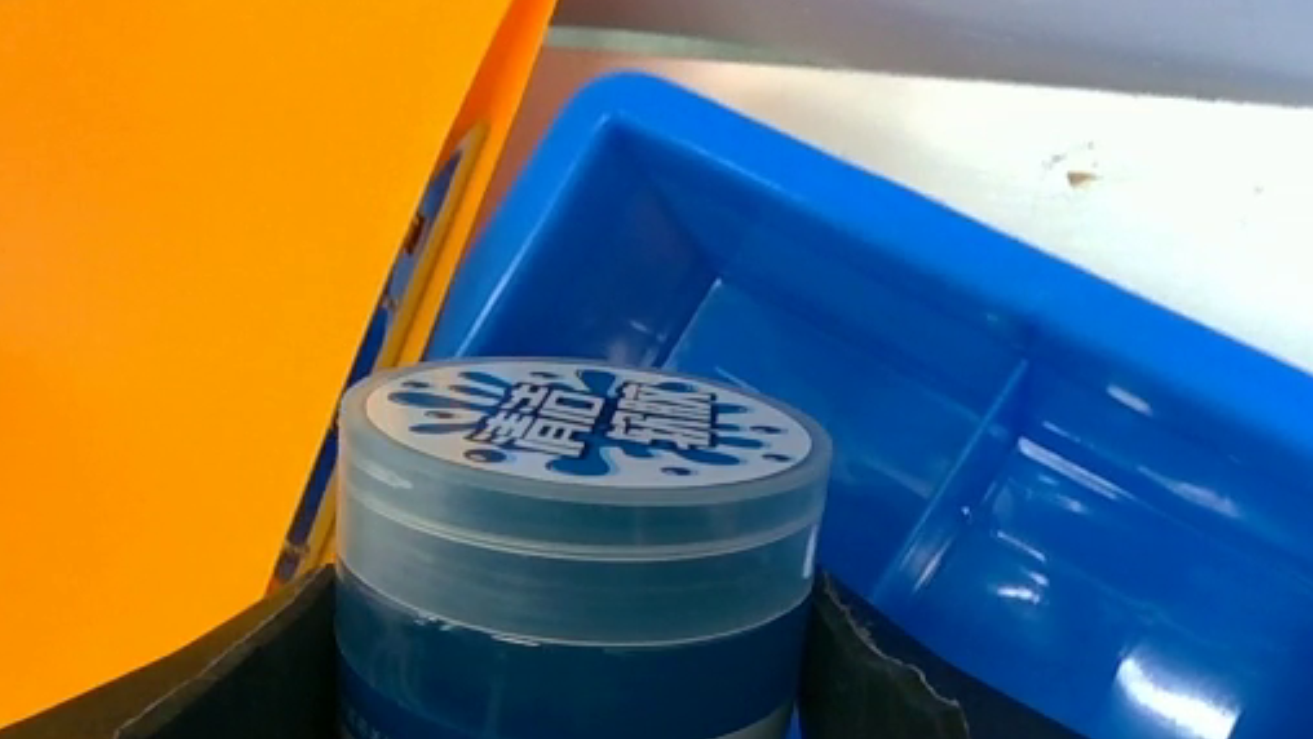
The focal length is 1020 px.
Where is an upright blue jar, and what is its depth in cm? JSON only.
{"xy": [564, 626], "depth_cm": 10.5}
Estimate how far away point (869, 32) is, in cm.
24.7
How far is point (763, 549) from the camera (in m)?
0.112
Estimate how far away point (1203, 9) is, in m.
0.206
